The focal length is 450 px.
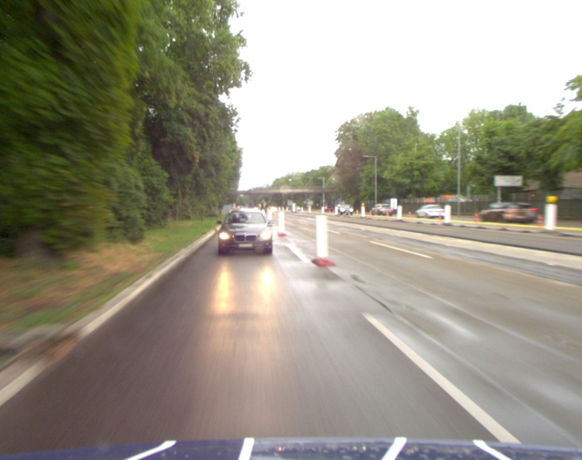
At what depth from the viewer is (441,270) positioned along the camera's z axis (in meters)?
9.18

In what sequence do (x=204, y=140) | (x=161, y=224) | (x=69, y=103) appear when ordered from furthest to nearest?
(x=204, y=140)
(x=161, y=224)
(x=69, y=103)

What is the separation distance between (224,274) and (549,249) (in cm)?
864

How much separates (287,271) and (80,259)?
512 cm

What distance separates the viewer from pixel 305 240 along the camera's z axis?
1566 cm

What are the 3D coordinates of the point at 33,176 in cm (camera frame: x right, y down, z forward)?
(-470, -97, 767)

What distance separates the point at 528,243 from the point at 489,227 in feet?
17.0

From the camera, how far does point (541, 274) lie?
871cm

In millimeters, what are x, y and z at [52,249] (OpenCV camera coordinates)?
(-4770, 395, 8497)

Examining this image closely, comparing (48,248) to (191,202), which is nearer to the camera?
(48,248)

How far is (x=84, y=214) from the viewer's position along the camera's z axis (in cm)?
943

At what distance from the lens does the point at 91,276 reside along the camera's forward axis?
8671 mm

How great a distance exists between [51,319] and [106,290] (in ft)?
6.65

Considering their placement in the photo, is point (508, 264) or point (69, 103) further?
point (508, 264)

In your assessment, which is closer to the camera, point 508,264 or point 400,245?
point 508,264

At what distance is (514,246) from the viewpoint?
13.5 metres

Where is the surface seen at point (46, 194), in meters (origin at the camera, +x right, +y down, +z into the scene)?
(-4.34, -0.63, 7.48)

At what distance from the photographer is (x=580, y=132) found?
31.6m

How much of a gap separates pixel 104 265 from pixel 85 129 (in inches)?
137

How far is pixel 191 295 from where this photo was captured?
325 inches

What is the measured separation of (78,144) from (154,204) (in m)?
15.6

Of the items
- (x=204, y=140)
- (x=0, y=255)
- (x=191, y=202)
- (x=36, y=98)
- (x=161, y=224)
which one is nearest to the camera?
(x=36, y=98)

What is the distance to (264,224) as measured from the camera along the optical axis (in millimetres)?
15073
